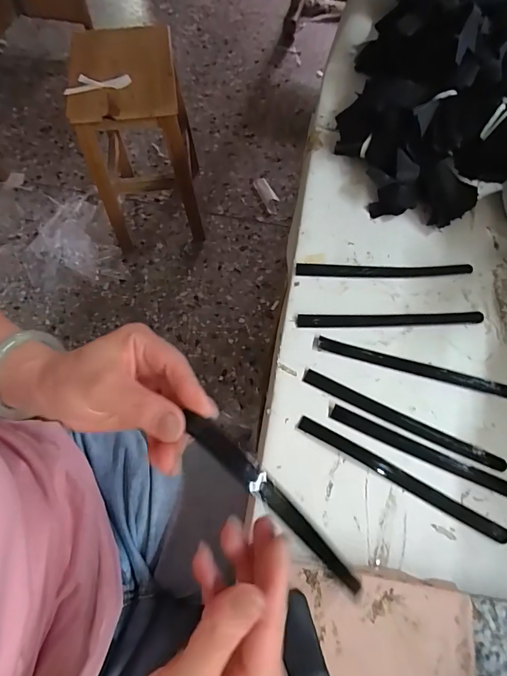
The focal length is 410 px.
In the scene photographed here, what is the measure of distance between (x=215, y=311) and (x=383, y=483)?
2.973 ft

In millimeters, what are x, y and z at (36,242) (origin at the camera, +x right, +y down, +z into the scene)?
(-669, -293, 1253)

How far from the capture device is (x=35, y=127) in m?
1.500

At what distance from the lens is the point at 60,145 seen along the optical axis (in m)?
1.464

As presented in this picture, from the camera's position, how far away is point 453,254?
1.397ft

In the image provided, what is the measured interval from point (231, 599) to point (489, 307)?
354 millimetres

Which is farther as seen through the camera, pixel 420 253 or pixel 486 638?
pixel 420 253

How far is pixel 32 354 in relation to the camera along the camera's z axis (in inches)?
11.19

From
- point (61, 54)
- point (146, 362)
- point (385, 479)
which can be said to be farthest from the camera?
point (61, 54)

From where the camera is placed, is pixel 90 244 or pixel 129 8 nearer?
pixel 90 244

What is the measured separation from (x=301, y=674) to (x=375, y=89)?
1.706 ft

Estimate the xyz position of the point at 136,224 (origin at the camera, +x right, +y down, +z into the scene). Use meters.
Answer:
(-0.390, -0.378, 1.356)

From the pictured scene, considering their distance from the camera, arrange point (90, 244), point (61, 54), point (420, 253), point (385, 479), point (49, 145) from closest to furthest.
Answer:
point (385, 479) → point (420, 253) → point (90, 244) → point (49, 145) → point (61, 54)

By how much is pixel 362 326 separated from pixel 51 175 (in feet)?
4.641

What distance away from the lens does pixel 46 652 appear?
29.6cm

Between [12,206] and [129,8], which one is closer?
[12,206]

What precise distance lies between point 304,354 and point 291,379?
2.8 centimetres

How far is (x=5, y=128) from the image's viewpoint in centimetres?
147.7

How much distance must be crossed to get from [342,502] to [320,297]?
0.617ft

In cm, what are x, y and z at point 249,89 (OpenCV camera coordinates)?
(-1.4, -96.4, 157.6)

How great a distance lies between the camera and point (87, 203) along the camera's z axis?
51.38 inches

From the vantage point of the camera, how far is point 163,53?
0.909 metres

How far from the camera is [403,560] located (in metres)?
0.309
